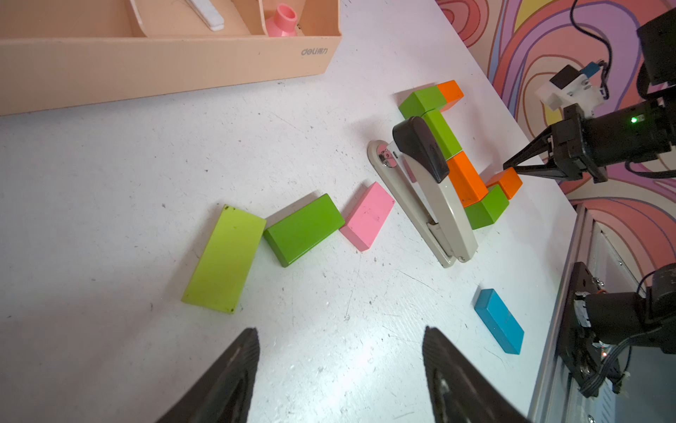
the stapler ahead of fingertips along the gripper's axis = 0.149 m.
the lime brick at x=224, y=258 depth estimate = 0.147 m.
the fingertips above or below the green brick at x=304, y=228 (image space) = Below.
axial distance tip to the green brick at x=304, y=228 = 0.089 m.
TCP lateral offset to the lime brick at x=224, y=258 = Left by 0.071 m.
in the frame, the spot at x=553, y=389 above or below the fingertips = Below.
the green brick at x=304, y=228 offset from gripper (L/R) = Left by 0.026 m.
